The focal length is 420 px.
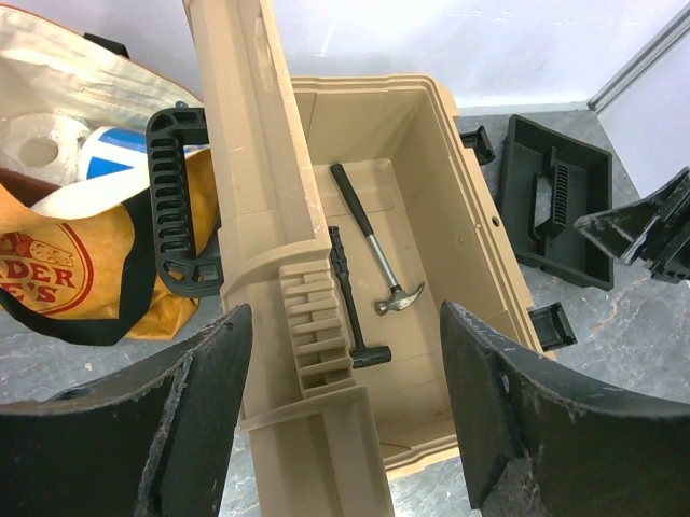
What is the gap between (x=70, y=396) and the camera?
0.073 metres

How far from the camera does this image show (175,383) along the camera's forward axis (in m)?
0.084

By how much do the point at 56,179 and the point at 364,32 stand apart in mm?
439

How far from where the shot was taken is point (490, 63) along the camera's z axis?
723mm

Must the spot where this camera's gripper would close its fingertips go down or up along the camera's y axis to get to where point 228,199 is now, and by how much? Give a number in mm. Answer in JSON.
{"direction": "up", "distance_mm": 46}

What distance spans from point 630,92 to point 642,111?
0.162ft

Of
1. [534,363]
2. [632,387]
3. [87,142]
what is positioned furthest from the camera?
[632,387]

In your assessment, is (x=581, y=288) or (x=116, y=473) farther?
(x=581, y=288)

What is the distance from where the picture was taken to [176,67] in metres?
0.577

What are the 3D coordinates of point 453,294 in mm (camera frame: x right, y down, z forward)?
(134, 46, 557)

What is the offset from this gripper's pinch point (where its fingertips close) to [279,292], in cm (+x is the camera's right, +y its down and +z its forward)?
(-2.7, -0.7, 1.9)

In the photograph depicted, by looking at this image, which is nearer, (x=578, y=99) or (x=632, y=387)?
(x=632, y=387)

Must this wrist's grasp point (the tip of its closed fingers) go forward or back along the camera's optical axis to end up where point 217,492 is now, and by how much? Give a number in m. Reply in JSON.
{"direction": "back", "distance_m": 0.038}

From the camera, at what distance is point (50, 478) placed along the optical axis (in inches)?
2.12

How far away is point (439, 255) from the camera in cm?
57.8

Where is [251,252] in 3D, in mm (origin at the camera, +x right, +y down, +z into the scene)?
(-41, -3, 173)

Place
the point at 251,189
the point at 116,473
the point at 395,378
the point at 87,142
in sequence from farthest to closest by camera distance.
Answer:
the point at 395,378 → the point at 87,142 → the point at 251,189 → the point at 116,473

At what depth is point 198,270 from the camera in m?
0.266

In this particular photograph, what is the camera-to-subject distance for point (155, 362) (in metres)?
0.094

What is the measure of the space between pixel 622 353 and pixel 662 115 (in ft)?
1.539

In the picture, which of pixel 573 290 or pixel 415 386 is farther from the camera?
pixel 573 290

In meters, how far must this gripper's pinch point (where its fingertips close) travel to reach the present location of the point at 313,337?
0.016

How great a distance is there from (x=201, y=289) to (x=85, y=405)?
20.3cm

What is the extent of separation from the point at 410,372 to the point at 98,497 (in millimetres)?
533

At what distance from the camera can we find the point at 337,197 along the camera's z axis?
2.130 ft

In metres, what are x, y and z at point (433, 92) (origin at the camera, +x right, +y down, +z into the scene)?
(0.107, -0.218, 0.547)

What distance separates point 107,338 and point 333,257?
0.295 m
